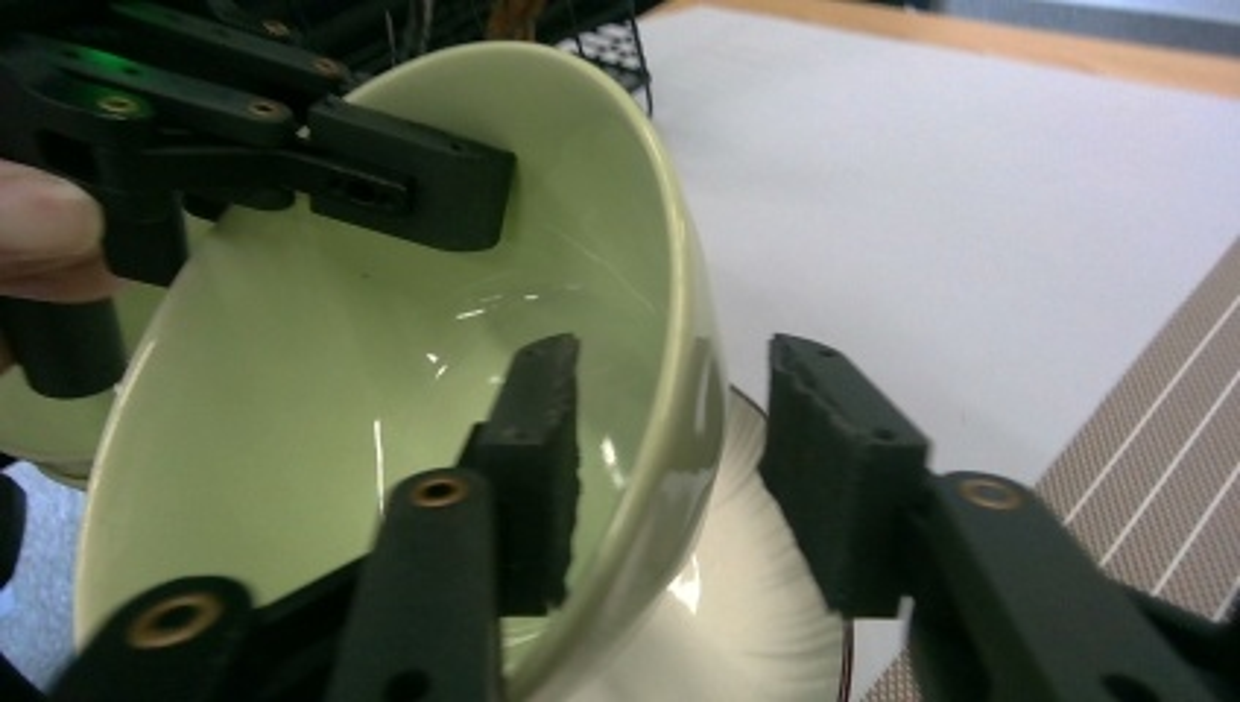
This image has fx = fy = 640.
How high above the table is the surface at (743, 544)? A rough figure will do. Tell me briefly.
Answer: The surface at (743, 544) is 18 millimetres above the table.
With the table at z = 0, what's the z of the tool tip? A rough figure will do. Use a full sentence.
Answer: To bring its tips level with the table, the hand must descend 118 millimetres.
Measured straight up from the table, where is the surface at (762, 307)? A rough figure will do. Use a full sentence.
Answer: Relative to the table, the height of the surface at (762, 307) is 0 millimetres.
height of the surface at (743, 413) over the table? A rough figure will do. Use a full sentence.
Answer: Measured up from the table, the surface at (743, 413) is at 37 millimetres.
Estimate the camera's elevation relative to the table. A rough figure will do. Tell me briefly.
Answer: The camera is 205 millimetres above the table.
